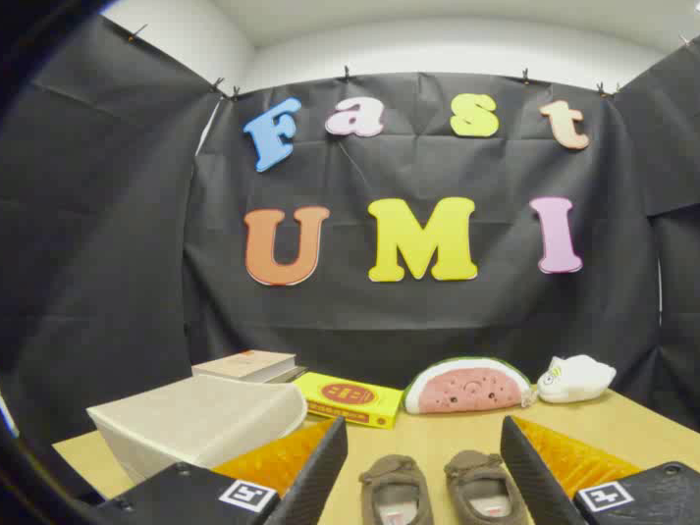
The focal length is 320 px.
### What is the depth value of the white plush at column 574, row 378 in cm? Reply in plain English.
The camera is 54.1 centimeters from the white plush at column 574, row 378.

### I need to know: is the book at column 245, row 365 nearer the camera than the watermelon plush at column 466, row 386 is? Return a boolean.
False

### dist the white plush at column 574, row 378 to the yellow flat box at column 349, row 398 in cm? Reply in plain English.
Just about 52.7 centimeters.

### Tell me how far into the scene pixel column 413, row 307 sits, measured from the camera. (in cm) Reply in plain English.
It's 99.3 centimeters away.

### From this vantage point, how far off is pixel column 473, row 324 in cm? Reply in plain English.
It's roughly 93.3 centimeters from the lens.

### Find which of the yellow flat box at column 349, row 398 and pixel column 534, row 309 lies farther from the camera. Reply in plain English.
pixel column 534, row 309

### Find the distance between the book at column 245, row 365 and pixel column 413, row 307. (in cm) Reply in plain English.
55.8 centimeters or so.

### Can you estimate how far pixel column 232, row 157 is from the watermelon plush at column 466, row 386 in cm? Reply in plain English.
135.6 centimeters or so.

